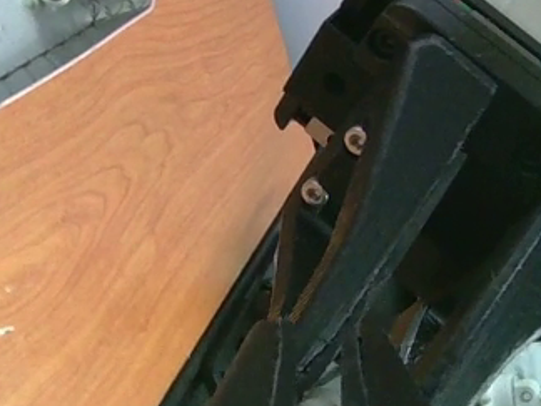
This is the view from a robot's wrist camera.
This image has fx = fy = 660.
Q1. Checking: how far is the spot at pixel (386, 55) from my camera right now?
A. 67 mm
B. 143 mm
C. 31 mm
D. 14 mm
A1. B. 143 mm

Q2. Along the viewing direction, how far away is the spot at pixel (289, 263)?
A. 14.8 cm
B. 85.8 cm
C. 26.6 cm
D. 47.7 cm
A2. A. 14.8 cm

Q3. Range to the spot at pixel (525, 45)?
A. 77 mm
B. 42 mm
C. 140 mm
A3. C. 140 mm

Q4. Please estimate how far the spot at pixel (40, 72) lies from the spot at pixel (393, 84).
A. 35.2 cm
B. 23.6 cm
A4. B. 23.6 cm

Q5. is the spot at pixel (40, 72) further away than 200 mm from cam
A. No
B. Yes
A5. B. Yes

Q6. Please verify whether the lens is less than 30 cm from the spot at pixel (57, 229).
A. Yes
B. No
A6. B. No

